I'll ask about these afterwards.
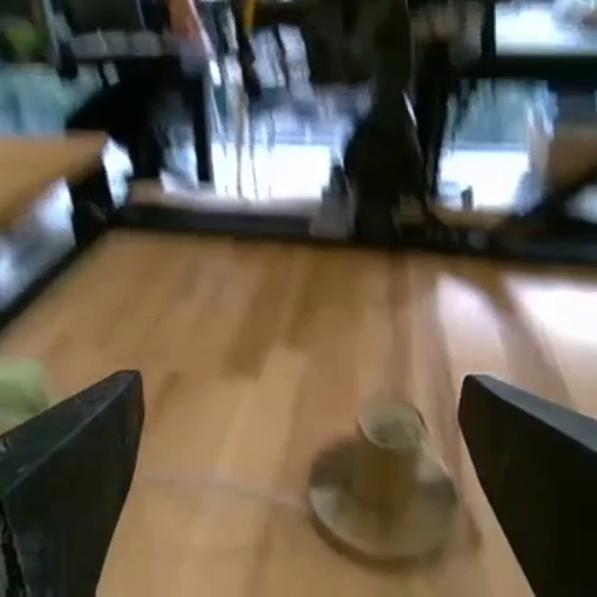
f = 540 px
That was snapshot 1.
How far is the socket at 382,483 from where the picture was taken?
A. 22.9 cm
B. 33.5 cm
B. 33.5 cm
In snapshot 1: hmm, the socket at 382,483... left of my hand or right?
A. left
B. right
B. right
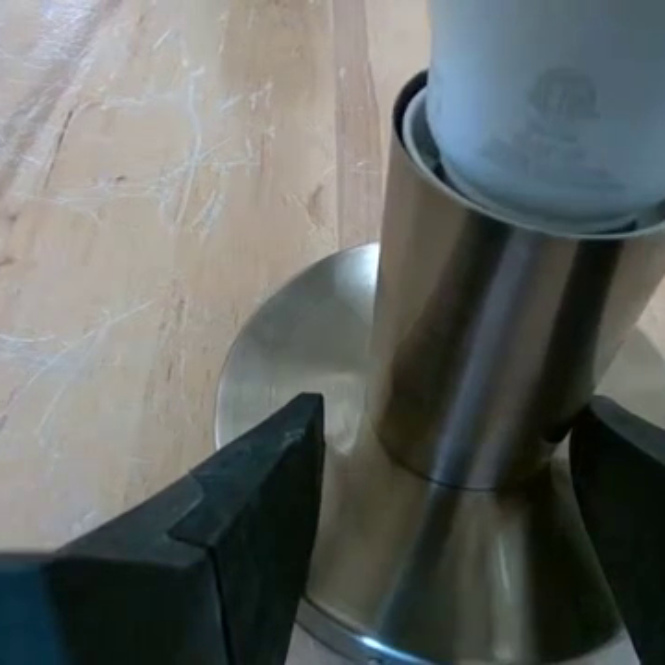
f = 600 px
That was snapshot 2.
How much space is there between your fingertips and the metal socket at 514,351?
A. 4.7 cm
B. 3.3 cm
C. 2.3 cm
B. 3.3 cm
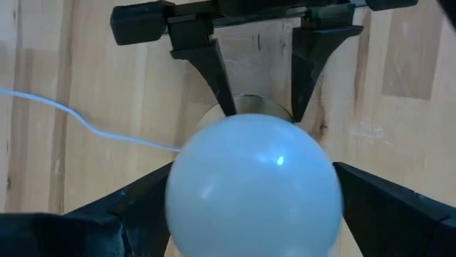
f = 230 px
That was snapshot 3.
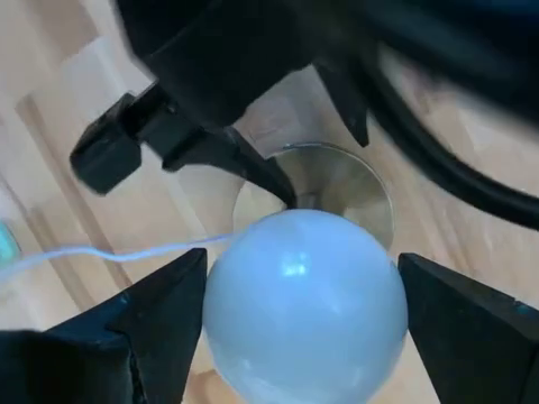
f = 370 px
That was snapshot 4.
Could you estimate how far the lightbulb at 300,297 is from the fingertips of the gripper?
2.2 cm
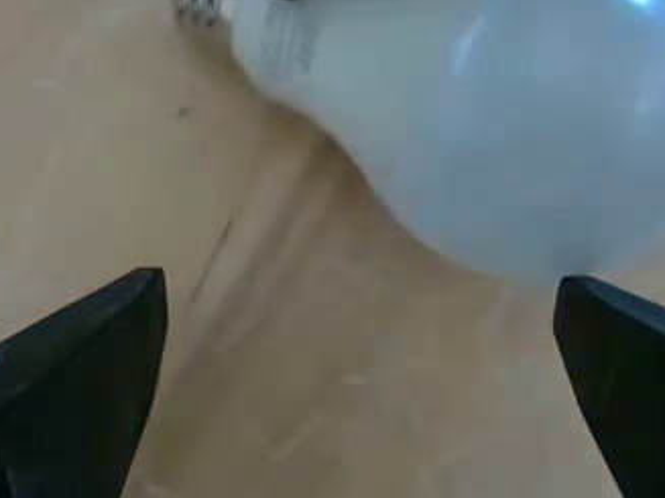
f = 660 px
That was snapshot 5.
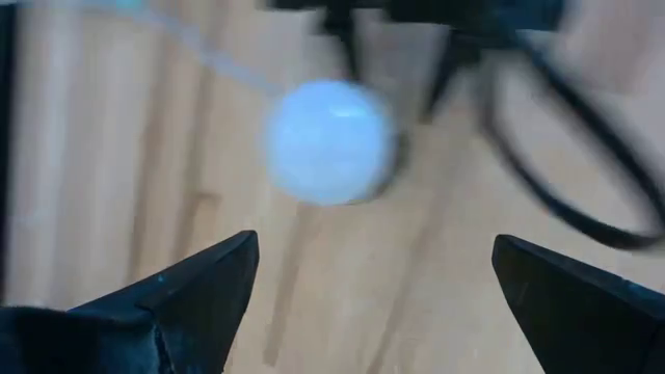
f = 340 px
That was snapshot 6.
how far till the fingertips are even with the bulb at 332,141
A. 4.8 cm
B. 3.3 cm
A. 4.8 cm
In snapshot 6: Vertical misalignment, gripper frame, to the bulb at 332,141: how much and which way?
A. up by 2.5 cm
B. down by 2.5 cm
A. up by 2.5 cm
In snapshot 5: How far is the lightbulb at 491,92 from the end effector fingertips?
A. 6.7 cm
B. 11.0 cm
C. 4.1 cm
C. 4.1 cm
